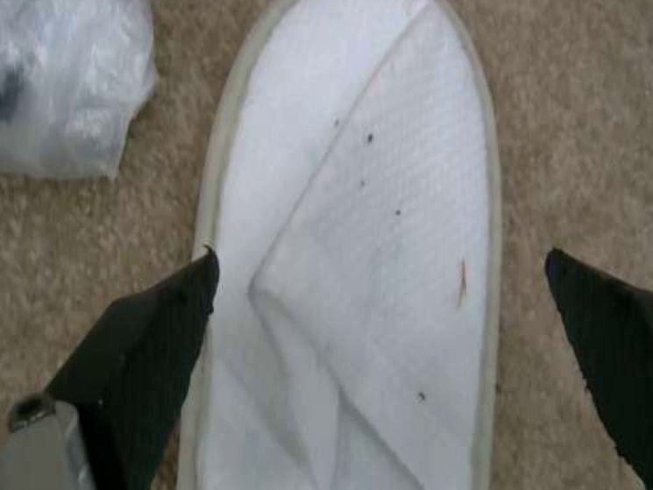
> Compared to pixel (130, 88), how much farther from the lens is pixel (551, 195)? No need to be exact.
That's about 4 cm.
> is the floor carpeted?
yes, it is
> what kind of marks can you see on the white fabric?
there are a few small dark specks and a thin reddish-brown streak on it.
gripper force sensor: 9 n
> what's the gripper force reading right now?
the gripper force sensor reads 9 n.
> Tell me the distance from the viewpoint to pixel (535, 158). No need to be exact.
About 19 cm.
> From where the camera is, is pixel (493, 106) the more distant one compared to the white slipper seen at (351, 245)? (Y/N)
Y
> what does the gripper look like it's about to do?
maybe pick up the slipper
